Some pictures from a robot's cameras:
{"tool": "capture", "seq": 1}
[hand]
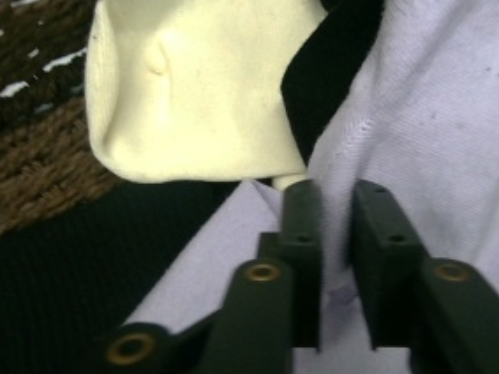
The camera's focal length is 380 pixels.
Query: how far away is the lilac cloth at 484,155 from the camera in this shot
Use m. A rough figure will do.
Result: 0.10 metres
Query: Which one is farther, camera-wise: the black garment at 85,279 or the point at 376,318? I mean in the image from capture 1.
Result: the black garment at 85,279
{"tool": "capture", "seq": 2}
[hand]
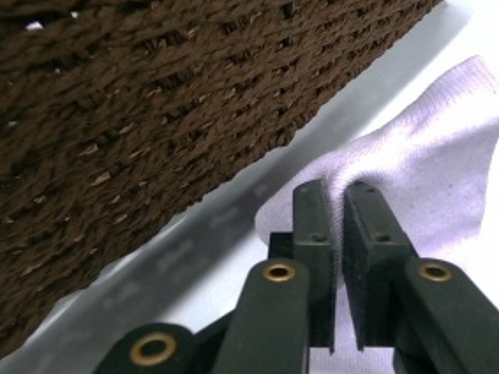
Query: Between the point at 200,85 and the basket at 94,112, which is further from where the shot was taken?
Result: the point at 200,85
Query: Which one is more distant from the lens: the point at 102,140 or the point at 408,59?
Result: the point at 408,59
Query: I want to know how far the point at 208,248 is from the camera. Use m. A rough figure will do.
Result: 0.16 metres
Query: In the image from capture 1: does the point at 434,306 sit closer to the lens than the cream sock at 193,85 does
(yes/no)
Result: yes
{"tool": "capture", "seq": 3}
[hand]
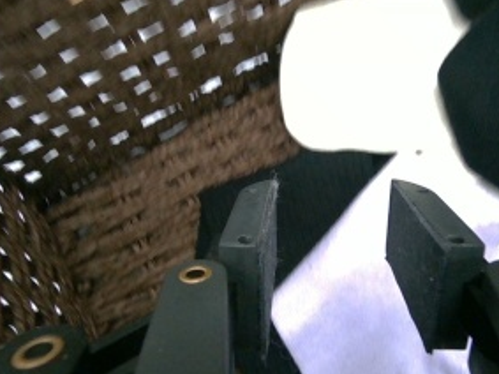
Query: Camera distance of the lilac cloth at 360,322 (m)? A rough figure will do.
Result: 0.13 metres
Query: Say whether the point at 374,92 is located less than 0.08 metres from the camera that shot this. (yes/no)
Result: no
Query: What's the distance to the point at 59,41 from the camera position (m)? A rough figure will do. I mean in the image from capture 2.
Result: 0.08 metres
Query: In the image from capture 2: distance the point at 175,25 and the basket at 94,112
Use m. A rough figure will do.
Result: 0.03 metres
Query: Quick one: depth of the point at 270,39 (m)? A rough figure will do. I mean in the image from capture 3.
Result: 0.18 metres
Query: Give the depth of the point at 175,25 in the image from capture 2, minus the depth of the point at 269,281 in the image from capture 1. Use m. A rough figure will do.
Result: 0.03 metres
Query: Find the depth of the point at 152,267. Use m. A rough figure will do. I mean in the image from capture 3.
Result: 0.17 metres
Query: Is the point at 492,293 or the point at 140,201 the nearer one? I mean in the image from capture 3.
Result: the point at 492,293
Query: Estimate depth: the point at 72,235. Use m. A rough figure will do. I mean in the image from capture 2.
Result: 0.12 metres
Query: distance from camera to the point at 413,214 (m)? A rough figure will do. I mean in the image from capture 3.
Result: 0.08 metres
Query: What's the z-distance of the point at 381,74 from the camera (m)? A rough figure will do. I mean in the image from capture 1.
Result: 0.08 metres
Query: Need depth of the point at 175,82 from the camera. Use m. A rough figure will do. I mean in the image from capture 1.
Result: 0.13 metres
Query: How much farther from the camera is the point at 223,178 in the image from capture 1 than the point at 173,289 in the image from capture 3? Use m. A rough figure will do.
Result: 0.07 metres
